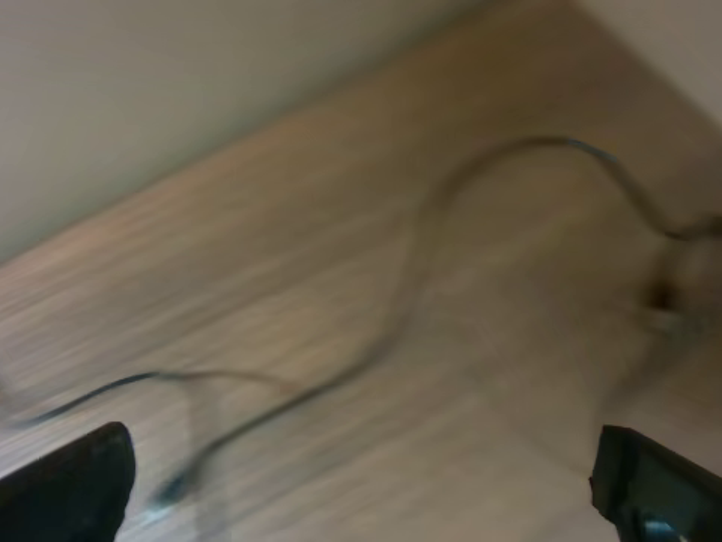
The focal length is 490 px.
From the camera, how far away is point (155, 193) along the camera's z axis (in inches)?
14.50

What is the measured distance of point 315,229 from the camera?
0.346 meters

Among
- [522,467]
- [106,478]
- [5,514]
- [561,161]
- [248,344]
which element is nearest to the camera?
[5,514]

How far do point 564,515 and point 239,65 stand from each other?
35.4 centimetres

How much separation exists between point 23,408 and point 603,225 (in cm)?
40.2

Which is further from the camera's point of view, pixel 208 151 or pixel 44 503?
pixel 208 151

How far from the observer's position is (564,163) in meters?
0.351

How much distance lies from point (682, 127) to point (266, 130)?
31.3cm

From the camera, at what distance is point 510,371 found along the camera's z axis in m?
0.299

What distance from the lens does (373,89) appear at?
0.389 metres

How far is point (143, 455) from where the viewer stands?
298 millimetres

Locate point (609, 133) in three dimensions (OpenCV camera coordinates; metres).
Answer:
(0.186, -0.103, 0.357)

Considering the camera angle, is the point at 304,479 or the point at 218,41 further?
the point at 218,41

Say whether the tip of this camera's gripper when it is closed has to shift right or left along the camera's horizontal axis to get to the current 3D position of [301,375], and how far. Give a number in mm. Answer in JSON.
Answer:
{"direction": "left", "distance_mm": 39}

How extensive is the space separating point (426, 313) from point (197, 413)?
15.7 centimetres

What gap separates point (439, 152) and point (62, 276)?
11.25 inches

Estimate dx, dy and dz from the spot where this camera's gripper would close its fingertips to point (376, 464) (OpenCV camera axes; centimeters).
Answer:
(0.8, 7.9, 19.1)

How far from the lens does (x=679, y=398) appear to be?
28.5 centimetres

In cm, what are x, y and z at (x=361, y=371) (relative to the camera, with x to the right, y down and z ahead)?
(0.1, 6.3, 30.7)

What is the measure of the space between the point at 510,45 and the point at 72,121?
13.02 inches

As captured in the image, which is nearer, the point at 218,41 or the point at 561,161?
the point at 218,41

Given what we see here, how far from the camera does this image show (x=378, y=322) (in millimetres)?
317

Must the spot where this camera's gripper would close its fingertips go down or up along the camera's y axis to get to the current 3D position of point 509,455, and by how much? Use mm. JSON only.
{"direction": "down", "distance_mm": 73}

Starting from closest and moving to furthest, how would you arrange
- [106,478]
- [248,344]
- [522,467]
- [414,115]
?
1. [106,478]
2. [522,467]
3. [248,344]
4. [414,115]

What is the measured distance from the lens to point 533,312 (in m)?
0.312

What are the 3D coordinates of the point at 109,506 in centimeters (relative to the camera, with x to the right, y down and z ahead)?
(-4.5, 4.2, 8.7)

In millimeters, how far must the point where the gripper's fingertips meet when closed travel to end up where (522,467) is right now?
220
